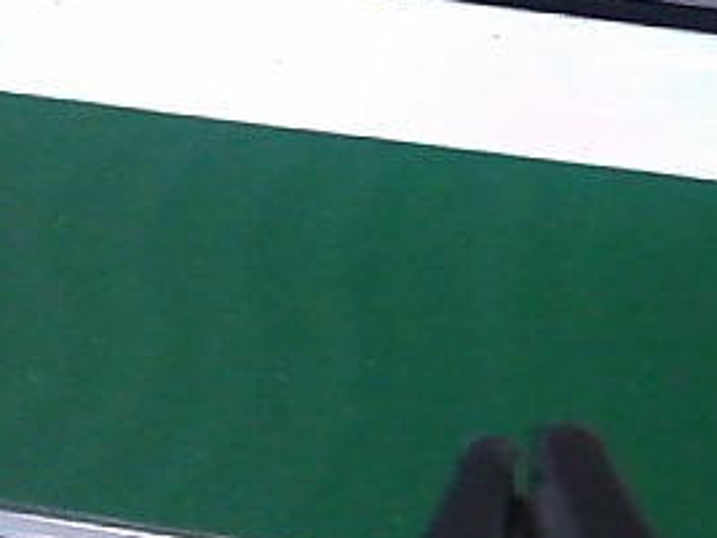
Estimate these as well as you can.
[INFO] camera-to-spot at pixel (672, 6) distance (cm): 57.4
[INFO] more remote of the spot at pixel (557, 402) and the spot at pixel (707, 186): spot at pixel (707, 186)
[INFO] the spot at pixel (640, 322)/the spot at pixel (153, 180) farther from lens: spot at pixel (153, 180)
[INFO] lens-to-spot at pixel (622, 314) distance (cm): 35.5
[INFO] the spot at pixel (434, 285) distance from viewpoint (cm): 36.8
